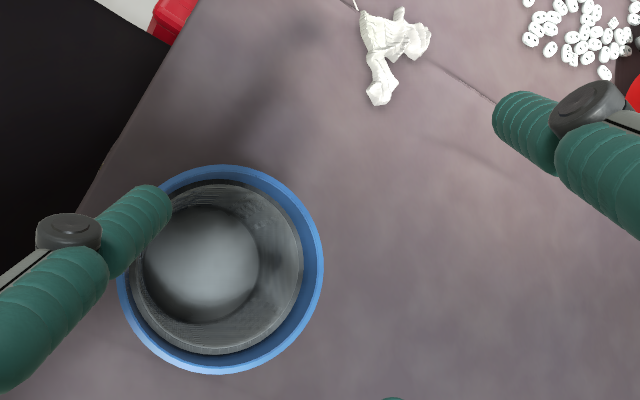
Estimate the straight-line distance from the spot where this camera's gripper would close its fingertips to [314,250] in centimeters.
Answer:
16.7

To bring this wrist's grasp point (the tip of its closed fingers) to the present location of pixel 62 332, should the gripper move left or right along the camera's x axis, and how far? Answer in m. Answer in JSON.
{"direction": "left", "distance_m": 0.064}

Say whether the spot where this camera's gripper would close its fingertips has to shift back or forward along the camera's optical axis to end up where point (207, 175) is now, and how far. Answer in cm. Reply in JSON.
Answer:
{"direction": "forward", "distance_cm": 14.9}

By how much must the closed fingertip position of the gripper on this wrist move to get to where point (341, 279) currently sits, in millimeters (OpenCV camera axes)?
(9, 52, 278)

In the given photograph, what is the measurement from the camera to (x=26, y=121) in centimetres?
58.1

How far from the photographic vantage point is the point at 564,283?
0.547 metres

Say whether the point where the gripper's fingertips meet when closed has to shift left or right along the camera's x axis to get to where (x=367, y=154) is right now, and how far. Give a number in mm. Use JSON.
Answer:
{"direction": "right", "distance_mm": 35}

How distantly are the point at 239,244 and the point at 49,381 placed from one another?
0.166m

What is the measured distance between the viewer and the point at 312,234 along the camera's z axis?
0.330 m

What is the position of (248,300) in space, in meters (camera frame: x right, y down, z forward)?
(-0.058, 0.082, 0.398)

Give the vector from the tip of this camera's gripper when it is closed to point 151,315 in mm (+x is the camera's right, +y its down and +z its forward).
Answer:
(-115, 52, 139)

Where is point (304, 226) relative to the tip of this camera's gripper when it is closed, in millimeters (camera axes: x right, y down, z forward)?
(-21, -2, 170)

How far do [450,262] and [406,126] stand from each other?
5.66 inches

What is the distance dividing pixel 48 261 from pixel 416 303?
15.83 inches

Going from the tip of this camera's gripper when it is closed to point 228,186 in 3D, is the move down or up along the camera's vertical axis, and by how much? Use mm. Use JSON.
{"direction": "up", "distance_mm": 29}

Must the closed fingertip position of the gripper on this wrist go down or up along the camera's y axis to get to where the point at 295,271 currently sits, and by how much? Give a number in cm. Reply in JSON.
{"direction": "down", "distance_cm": 3.1}

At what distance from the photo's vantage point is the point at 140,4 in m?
1.141

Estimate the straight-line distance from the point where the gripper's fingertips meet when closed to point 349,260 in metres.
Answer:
0.286

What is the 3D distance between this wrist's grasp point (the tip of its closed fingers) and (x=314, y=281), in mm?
168

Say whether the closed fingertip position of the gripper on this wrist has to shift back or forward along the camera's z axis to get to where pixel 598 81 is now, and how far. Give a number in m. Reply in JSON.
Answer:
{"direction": "back", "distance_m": 0.060}
